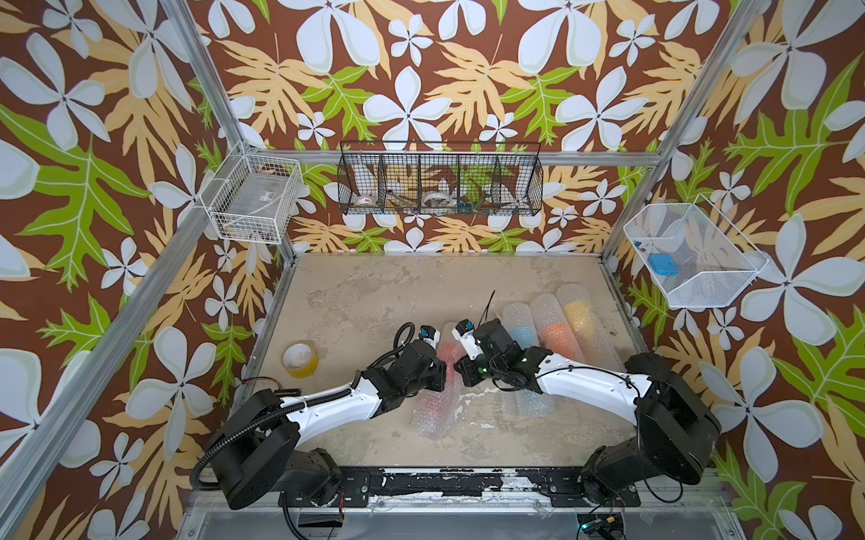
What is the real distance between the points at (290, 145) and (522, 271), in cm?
84.1
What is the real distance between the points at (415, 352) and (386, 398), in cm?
10.1
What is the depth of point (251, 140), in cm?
93.2
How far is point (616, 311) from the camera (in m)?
1.081
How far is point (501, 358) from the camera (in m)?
0.668
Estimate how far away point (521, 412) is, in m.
0.843
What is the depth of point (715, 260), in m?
0.776
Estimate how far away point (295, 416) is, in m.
0.465
